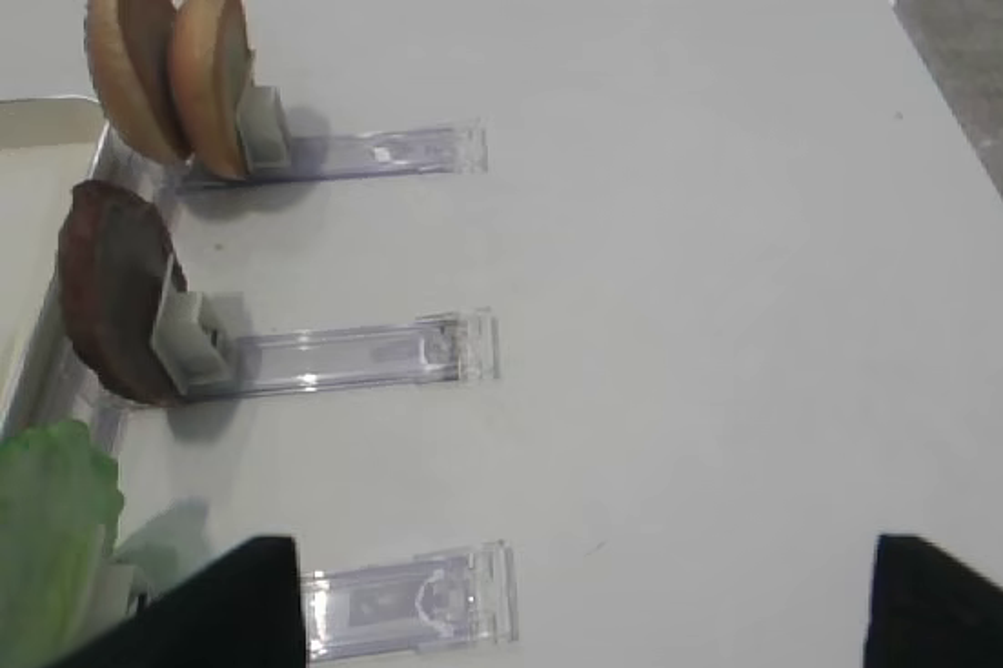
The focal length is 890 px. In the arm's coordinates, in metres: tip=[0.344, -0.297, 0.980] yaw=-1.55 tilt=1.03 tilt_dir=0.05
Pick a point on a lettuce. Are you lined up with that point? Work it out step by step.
Lettuce: pixel (55, 548)
Spot straight below the gripper: below the picture
Gap right in the picture ≈ -0.174 m
Gap up in the picture ≈ 0.083 m
Picture right, in the arm's axes = (cos(yaw), sin(yaw)) = (cos(-1.55), sin(-1.55)) = (0.021, -1.000)
Picture up, in the arm's axes = (-sin(yaw), cos(yaw)) = (1.000, 0.021)
Move = gap right · picture right + gap up · picture up = -0.174 · (0.021, -1.000) + 0.083 · (1.000, 0.021) = (0.079, 0.176) m
Goal = tip + move = (0.344, -0.297) + (0.079, 0.176) = (0.423, -0.121) m
Length of the move = √(0.079² + 0.176²) = 0.193 m
Lined up (within 0.02 m)? 0.193 ≥ 0.02, so no
